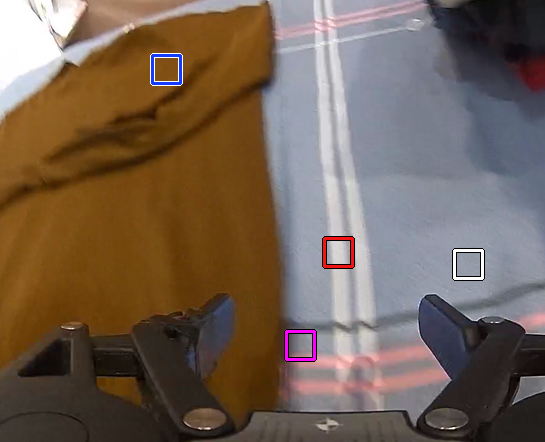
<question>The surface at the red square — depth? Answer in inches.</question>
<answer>I'd say 8.7 inches.</answer>
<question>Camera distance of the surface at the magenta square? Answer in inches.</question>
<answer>Depth: 7.7 inches.</answer>
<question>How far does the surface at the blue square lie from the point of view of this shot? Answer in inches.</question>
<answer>Roughly 15.8 inches.</answer>
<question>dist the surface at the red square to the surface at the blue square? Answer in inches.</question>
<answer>Estimated: 11.5 inches.</answer>
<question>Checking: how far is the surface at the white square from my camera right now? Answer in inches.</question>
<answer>Roughly 7.5 inches.</answer>
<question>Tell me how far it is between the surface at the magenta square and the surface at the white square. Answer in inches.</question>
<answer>Roughly 3.7 inches.</answer>
